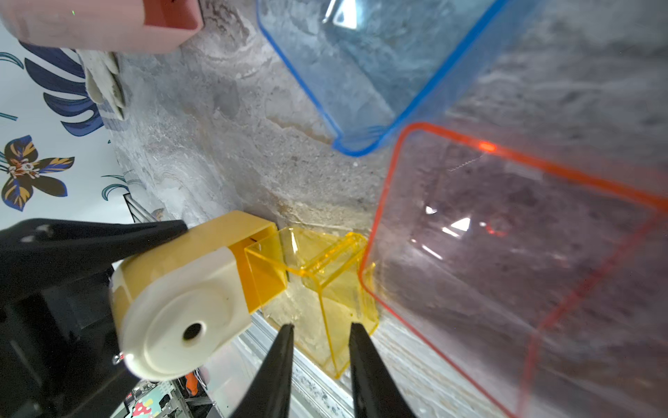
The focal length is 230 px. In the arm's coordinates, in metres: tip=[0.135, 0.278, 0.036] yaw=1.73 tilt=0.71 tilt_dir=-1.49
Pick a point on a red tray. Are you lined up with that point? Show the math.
Red tray: at (505, 271)
Going straight down, the gripper lands at: (360, 299)
Gap right in the image ~ 0.047 m
Gap up in the image ~ 0.039 m
Image right, in the arm's axes = (cos(yaw), sin(yaw)) = (cos(1.73), sin(1.73)) = (-0.159, 0.987)
Image up, in the arm's axes = (-sin(yaw), cos(yaw)) = (-0.987, -0.159)
Move = gap right * image right + gap up * image up = 0.047 * (-0.159, 0.987) + 0.039 * (-0.987, -0.159) = (-0.046, 0.040) m
New position = tip + move = (0.135, 0.278) + (-0.046, 0.040) = (0.089, 0.318) m
Length of the move = sqrt((-0.046)**2 + 0.040**2) = 0.061 m
Lined up (within 0.02 m)? 0.061 >= 0.02, so no
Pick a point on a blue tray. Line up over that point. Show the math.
Blue tray: at (360, 72)
Going straight down, the gripper lands at: (360, 299)
Gap right in the image ~ -0.009 m
Gap up in the image ~ 0.092 m
Image right, in the arm's axes = (cos(yaw), sin(yaw)) = (cos(1.73), sin(1.73)) = (-0.159, 0.987)
Image up, in the arm's axes = (-sin(yaw), cos(yaw)) = (-0.987, -0.159)
Move = gap right * image right + gap up * image up = -0.009 * (-0.159, 0.987) + 0.092 * (-0.987, -0.159) = (-0.089, -0.024) m
New position = tip + move = (0.135, 0.278) + (-0.089, -0.024) = (0.046, 0.254) m
Length of the move = sqrt((-0.089)**2 + (-0.024)**2) = 0.092 m
Lined up to begin with (within 0.02 m)? 0.092 >= 0.02, so no
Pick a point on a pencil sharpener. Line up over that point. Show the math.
Pencil sharpener: at (188, 300)
Going straight down, the gripper lands at: (360, 299)
Gap right in the image ~ -0.058 m
Gap up in the image ~ 0.003 m
Image right, in the arm's axes = (cos(yaw), sin(yaw)) = (cos(1.73), sin(1.73)) = (-0.159, 0.987)
Image up, in the arm's axes = (-sin(yaw), cos(yaw)) = (-0.987, -0.159)
Move = gap right * image right + gap up * image up = -0.058 * (-0.159, 0.987) + 0.003 * (-0.987, -0.159) = (0.006, -0.058) m
New position = tip + move = (0.135, 0.278) + (0.006, -0.058) = (0.141, 0.220) m
Length of the move = sqrt(0.006**2 + (-0.058)**2) = 0.058 m
Lined up to begin with (within 0.02 m)? 0.058 >= 0.02, so no
